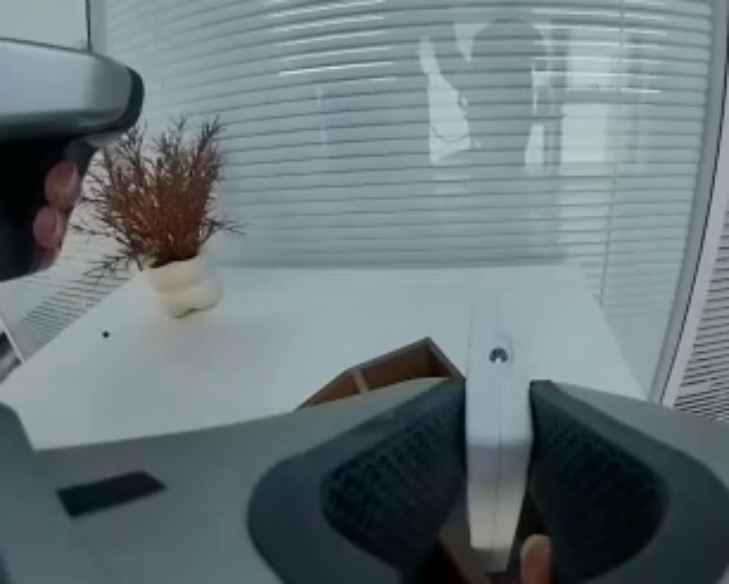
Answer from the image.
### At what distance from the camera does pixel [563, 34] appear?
approximately 333 millimeters

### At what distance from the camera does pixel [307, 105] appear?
approximately 502 millimeters

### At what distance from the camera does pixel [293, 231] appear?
approximately 618 millimeters

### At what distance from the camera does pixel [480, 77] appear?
approximately 403 millimeters

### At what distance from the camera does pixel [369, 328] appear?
approximately 461 millimeters

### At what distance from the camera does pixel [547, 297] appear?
approximately 435 millimeters

